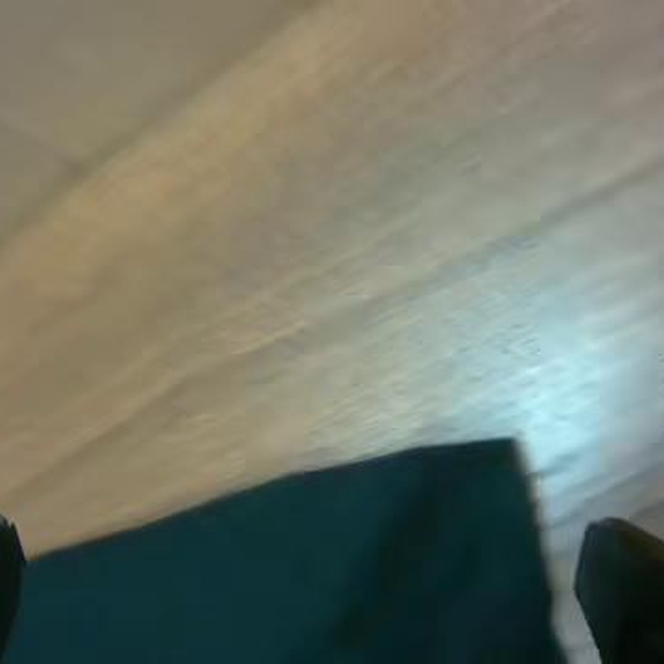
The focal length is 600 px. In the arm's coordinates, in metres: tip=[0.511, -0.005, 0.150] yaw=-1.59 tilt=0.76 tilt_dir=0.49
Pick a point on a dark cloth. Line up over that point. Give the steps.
Dark cloth: at (364, 561)
Where the gripper would land: (468, 499)
Gap right in the picture ≈ -0.044 m
Gap up in the picture ≈ -0.026 m
Picture right, in the arm's axes = (cos(yaw), sin(yaw)) = (cos(-1.59), sin(-1.59)) = (-0.019, -1.000)
Picture up, in the arm's axes = (-sin(yaw), cos(yaw)) = (1.000, -0.019)
Move = gap right * picture right + gap up * picture up = -0.044 * (-0.019, -1.000) + (-0.026) * (1.000, -0.019) = (-0.025, 0.044) m
Goal = tip + move = (0.511, -0.005) + (-0.025, 0.044) = (0.486, 0.039) m
Length of the move = sqrt((-0.025)^2 + 0.044^2) = 0.051 m
Lined up before moving (within 0.02 m)? 0.051 >= 0.02, so no
